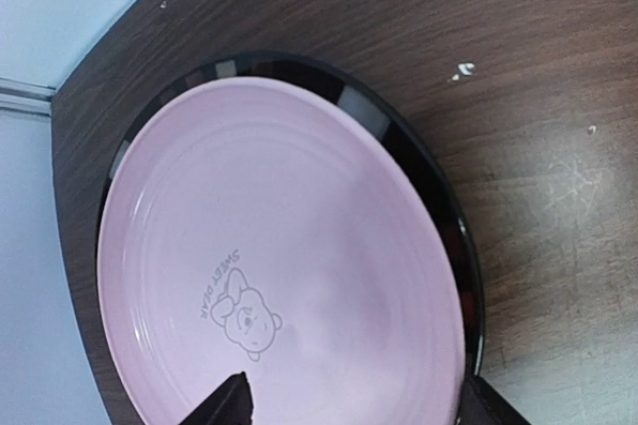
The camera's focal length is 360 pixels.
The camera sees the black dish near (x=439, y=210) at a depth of 11 cm.
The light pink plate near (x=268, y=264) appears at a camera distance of 15 cm.
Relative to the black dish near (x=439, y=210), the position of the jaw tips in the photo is lower.
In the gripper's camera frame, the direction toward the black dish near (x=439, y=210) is up.
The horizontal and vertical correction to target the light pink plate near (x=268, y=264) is 4 cm to the left and 0 cm up.
